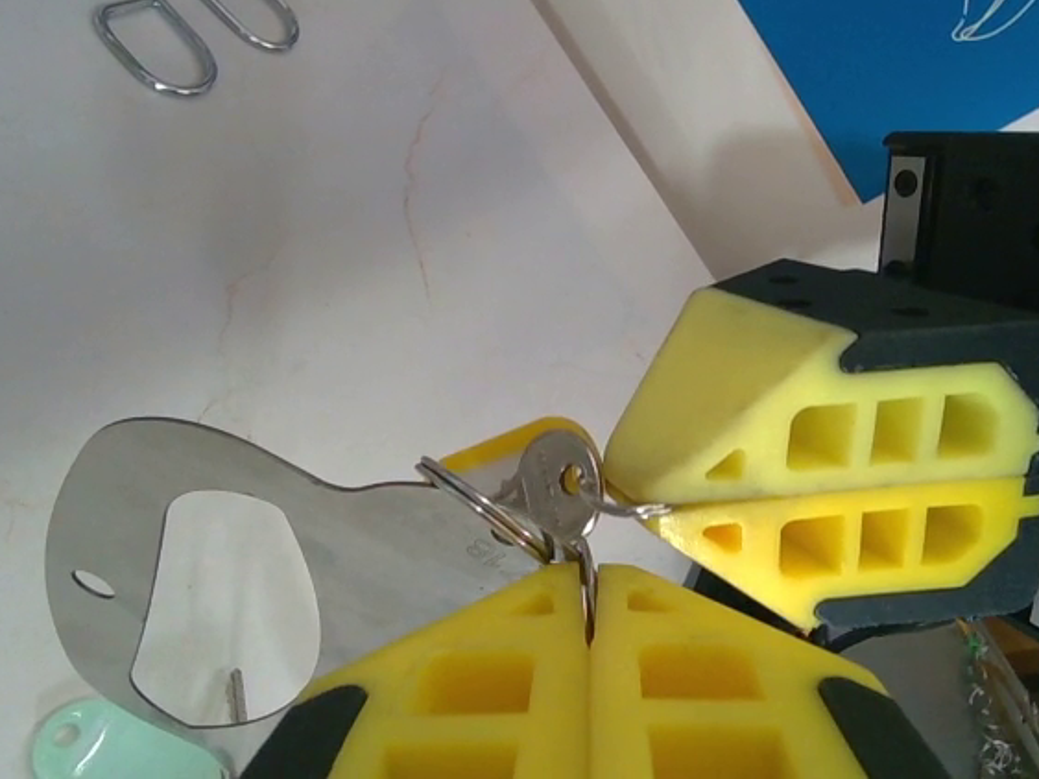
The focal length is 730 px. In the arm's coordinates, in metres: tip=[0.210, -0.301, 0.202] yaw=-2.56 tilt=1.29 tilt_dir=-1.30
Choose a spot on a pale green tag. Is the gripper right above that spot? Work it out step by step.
Pale green tag: pixel (72, 746)
Where the gripper would land: below the picture
Offset right in the picture ≈ -0.007 m
Offset up in the picture ≈ 0.007 m
Picture right, in the arm's axes = (cos(yaw), sin(yaw)) = (cos(-2.56), sin(-2.56)) = (-0.836, -0.549)
Picture up, in the arm's axes = (-sin(yaw), cos(yaw)) = (0.549, -0.836)
Move = offset right × picture right + offset up × picture up = -0.007 × (-0.836, -0.549) + 0.007 × (0.549, -0.836) = (0.010, -0.002) m
Goal = tip + move = (0.210, -0.301) + (0.010, -0.002) = (0.220, -0.303) m
Distance to move = √(0.010² + (-0.002)²) = 0.010 m
Lined up (within 0.02 m)? 0.010 < 0.02, so yes
